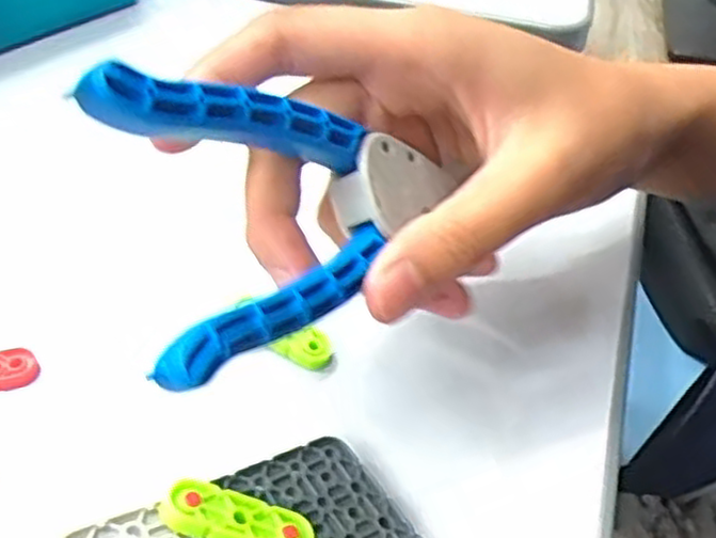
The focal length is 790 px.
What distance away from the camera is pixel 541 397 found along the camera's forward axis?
0.860 ft

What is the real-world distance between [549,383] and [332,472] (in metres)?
0.085

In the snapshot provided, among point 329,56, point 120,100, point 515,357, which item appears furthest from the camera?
point 515,357

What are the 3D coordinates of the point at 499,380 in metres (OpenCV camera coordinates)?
(0.048, 0.038, 0.265)

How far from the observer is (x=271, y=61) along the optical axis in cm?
20.9

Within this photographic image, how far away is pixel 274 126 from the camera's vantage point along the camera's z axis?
194 mm

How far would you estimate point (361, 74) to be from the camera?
0.710ft

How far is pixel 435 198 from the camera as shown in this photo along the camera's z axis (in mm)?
229

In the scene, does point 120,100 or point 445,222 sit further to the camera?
point 445,222

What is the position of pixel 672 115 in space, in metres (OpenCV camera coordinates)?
(0.098, -0.048, 0.245)

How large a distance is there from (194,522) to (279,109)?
0.101 meters

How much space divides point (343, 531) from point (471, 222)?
88 millimetres

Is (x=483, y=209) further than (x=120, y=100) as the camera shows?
Yes

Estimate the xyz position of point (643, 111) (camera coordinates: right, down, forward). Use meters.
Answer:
(0.086, -0.047, 0.236)

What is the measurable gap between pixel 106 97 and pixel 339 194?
72 mm

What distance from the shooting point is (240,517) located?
0.193 m

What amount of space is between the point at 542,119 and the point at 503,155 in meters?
0.015

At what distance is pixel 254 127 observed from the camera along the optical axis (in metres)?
0.191

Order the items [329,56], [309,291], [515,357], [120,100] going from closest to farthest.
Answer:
1. [120,100]
2. [309,291]
3. [329,56]
4. [515,357]

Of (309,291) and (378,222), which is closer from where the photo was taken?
(309,291)

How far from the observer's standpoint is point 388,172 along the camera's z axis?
21.9 cm

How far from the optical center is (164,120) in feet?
0.575

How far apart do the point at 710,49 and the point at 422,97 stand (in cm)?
159.5
